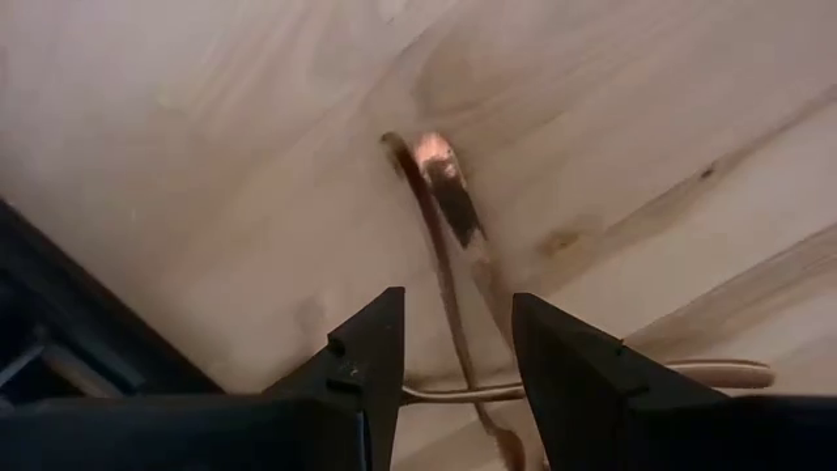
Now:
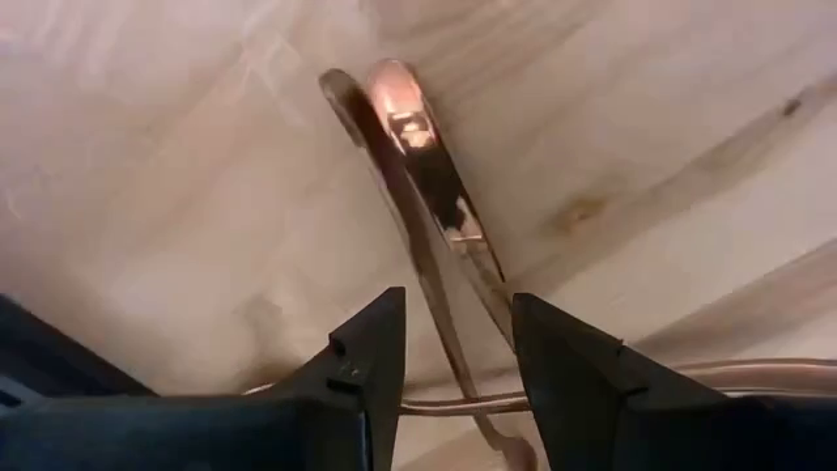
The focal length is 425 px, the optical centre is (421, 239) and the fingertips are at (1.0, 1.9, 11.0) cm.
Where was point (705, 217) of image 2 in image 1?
[652, 249]
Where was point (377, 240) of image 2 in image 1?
[407, 256]
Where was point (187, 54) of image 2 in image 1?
[286, 116]
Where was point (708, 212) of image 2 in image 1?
[653, 246]
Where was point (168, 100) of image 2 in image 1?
[265, 147]
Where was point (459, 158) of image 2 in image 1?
[475, 198]
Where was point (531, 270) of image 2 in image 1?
[523, 285]
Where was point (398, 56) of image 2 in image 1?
[435, 128]
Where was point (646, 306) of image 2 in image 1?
[613, 317]
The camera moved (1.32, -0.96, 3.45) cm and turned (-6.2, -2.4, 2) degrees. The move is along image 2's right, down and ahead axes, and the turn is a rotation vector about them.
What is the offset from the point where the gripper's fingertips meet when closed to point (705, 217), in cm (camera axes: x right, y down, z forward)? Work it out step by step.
Same point in image 1: (652, 249)
Lens distortion: small
With the camera's turn undone = (652, 249) rotated by (6.2, 2.4, -2) degrees = (676, 194)
Parallax in x = 676 − 705 = -29 px
Pixels from centre = 676 − 421 = 255 px
Depth = (focal length × move right − pixels from centre × move ahead) ÷ parallax = (425 × 1.32 − 255 × 3.45) ÷ (-29) = (561 − 879.75) ÷ (-29) = -318.75 ÷ (-29) = 11.0 cm
Right of the camera = (x − centre x) × depth ÷ focal length = (705 − 421) × 11.0 ÷ 425 = 7.4 cm
Down from the camera = (y − centre y) × depth ÷ focal length = (217 − 239) × 11.0 ÷ 425 = -0.6 cm
From the fingertips = (right, down, depth) − fingertips = (7.4, -0.6, 11.0) − (1.0, 1.9, 11.0) = (6.4, -2.5, 0.0) cm
If I closed now, would that point be between the fingertips? no
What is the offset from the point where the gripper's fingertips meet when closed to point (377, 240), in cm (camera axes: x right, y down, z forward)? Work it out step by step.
Same point in image 1: (407, 256)
Lens distortion: small
With the camera's turn undone = (407, 256) rotated by (6.2, 2.4, -2) degrees = (425, 210)
Parallax in x = 425 − 377 = 48 px
Pixels from centre = 425 − 421 = 4 px
Depth = (focal length × move right − pixels from centre × move ahead) ÷ parallax = (425 × 1.32 − 4 × 3.45) ÷ 48 = (561 − 13.8) ÷ 48 = 547.2 ÷ 48 = 11.4 cm
Right of the camera = (x − centre x) × depth ÷ focal length = (377 − 421) × 11.4 ÷ 425 = -1.2 cm
Down from the camera = (y − centre y) × depth ÷ focal length = (240 − 239) × 11.4 ÷ 425 = 0.0 cm
From the fingertips = (right, down, depth) − fingertips = (-1.2, 0.0, 11.4) − (1.0, 1.9, 11.0) = (-2.2, -1.9, 0.4) cm
If I closed now, would that point be between the fingertips? maybe
